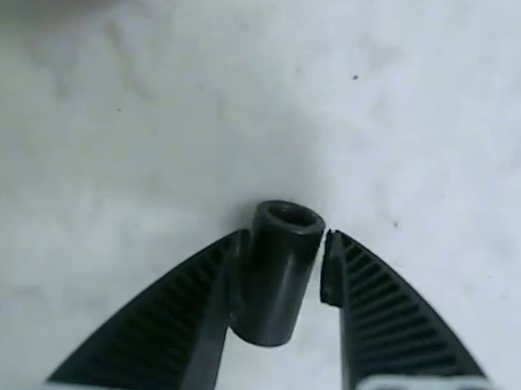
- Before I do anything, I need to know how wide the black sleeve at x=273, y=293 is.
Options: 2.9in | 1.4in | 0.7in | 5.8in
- 0.7in
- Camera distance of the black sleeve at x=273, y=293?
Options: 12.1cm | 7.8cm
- 12.1cm
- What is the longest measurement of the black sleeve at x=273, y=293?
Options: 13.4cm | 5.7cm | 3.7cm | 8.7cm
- 3.7cm
